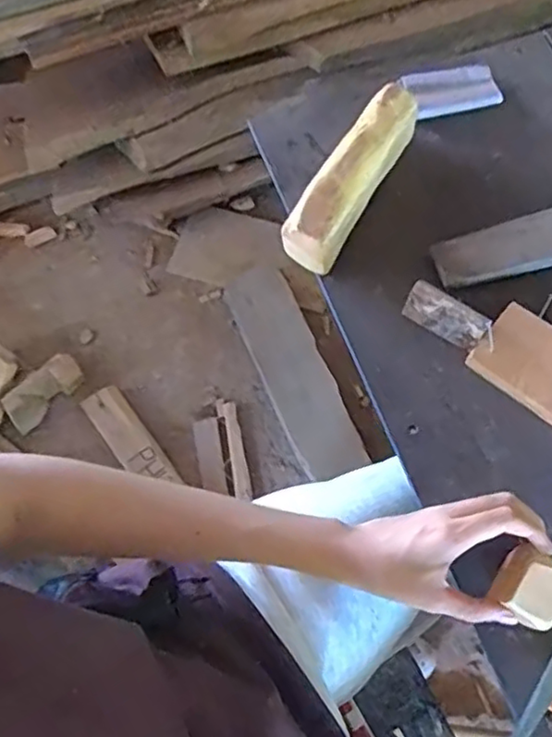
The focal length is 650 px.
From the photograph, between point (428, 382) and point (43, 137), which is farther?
point (43, 137)

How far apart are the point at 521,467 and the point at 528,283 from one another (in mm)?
166

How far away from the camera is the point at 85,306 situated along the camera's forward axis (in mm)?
1463

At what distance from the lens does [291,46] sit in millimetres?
1389

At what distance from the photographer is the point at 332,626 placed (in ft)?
1.602

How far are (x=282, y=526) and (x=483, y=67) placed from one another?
1.602 feet

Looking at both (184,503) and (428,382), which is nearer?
(184,503)

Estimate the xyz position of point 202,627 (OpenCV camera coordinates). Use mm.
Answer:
(-49, 182, 452)

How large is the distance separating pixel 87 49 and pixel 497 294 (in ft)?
3.658

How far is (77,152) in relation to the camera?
1464 mm

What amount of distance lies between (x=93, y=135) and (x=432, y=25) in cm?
73.1

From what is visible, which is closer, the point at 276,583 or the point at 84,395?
the point at 276,583

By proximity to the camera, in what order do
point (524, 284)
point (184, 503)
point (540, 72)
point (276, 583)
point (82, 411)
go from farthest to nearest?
point (82, 411), point (540, 72), point (524, 284), point (276, 583), point (184, 503)

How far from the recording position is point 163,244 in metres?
1.501

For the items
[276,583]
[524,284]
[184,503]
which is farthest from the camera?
[524,284]

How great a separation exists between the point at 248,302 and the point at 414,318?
2.683 ft

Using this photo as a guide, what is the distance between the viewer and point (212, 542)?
0.451 meters

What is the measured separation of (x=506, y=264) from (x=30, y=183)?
123.5 centimetres

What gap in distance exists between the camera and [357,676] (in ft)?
1.689

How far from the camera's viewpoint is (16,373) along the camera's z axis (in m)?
1.330

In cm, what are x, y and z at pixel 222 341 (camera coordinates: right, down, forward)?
(-10.0, -4.8, 137.5)

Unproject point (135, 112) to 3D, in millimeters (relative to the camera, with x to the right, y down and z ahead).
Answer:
(-270, -509, 1430)

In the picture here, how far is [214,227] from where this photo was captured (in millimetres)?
1490
